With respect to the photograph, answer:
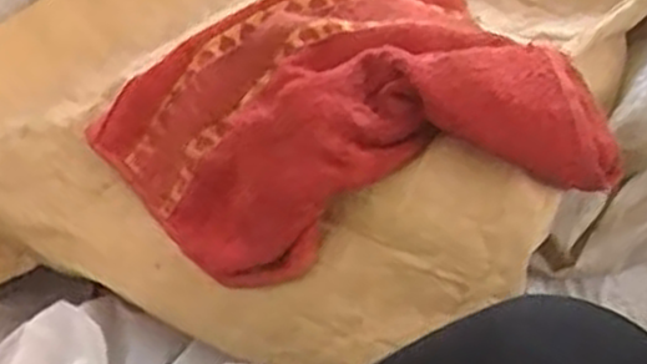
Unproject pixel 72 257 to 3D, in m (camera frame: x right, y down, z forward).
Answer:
(-0.168, 0.050, 0.681)

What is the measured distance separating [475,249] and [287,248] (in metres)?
0.113

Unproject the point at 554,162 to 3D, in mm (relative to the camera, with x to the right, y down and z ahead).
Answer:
(127, -10, 533)

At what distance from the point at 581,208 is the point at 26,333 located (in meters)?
0.362

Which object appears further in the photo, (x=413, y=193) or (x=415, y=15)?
(x=415, y=15)

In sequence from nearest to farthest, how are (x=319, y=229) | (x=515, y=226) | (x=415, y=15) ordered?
(x=515, y=226) → (x=319, y=229) → (x=415, y=15)

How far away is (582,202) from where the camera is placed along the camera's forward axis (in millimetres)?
538

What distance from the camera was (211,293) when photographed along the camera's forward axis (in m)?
0.619

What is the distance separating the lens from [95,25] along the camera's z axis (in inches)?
33.56

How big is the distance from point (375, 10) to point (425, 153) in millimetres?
141

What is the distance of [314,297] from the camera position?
57.4 cm

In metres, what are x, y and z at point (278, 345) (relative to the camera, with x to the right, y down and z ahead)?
(-0.026, 0.097, 0.595)

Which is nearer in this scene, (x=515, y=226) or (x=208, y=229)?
(x=515, y=226)

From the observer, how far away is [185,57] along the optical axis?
0.670 m

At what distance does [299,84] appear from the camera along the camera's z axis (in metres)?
0.597

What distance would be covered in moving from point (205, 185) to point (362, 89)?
0.125 metres

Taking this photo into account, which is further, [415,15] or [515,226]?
[415,15]

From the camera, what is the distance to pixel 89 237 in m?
0.675

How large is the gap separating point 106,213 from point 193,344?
10.8 centimetres

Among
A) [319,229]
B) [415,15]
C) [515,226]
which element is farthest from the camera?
[415,15]

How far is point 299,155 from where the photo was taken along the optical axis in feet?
1.843

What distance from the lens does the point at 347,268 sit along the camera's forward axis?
0.568 m

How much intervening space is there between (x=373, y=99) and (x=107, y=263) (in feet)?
0.726
